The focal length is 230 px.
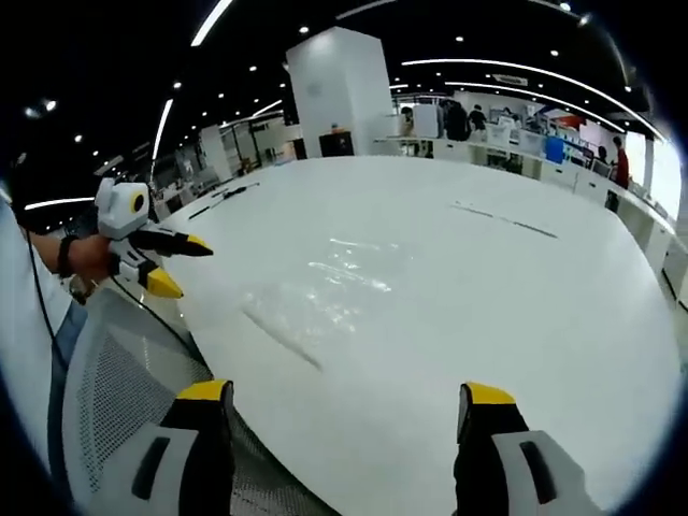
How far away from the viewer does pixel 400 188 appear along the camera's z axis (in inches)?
25.30

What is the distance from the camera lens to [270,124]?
482.2 centimetres

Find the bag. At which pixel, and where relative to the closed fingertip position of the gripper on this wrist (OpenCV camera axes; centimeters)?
(323, 290), offset (-4.4, -3.2, 19.5)

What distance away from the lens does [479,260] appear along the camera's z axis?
31.8 cm

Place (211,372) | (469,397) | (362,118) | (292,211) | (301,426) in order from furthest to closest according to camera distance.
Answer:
1. (362,118)
2. (292,211)
3. (211,372)
4. (301,426)
5. (469,397)

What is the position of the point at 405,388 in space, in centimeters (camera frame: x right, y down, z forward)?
(5.7, 10.8, 19.0)

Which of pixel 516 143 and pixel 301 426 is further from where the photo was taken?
pixel 516 143

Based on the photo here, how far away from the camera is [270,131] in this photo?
16.166 feet

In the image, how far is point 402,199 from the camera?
0.565m

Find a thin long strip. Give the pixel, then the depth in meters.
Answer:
(505, 220), 0.408 meters

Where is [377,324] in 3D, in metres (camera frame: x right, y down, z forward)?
(0.037, 0.058, 0.259)

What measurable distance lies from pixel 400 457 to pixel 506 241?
397mm

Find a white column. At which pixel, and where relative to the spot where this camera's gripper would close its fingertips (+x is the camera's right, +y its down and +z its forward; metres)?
(333, 90), offset (-0.158, -2.270, 1.932)

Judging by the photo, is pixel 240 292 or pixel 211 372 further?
pixel 240 292

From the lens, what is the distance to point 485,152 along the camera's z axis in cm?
327.7

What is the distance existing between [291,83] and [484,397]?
3.582 m

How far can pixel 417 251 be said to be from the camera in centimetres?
36.5

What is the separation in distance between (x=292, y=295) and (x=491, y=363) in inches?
10.82

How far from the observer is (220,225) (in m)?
0.663

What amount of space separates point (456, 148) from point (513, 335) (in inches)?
92.24
